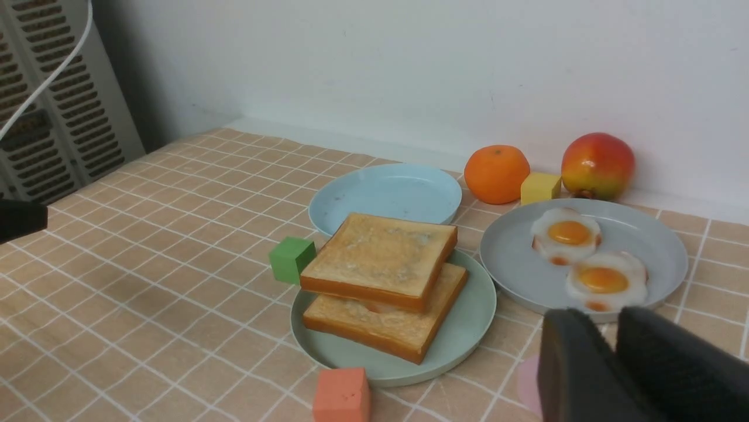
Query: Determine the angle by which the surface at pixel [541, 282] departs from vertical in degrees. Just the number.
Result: 89
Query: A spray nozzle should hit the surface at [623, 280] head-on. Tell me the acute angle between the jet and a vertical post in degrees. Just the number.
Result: 6
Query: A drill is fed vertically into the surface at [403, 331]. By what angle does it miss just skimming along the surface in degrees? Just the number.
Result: 89
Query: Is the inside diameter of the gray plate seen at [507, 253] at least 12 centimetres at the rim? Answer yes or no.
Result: Yes
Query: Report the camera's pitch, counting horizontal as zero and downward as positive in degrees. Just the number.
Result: 31
